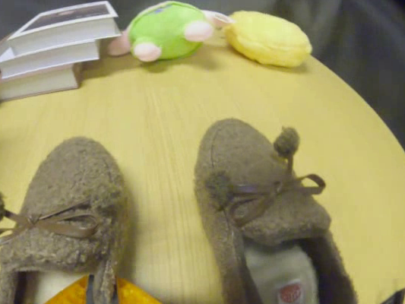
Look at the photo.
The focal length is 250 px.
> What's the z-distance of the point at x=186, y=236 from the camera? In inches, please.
7.9 inches
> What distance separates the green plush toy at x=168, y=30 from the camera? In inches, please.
13.6 inches
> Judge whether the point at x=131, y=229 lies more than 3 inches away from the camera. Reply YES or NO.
YES
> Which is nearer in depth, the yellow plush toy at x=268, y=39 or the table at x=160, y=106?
the table
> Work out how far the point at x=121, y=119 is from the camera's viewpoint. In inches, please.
11.6 inches
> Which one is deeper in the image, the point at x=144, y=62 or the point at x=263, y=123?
the point at x=144, y=62
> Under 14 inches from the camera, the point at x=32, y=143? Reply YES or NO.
YES
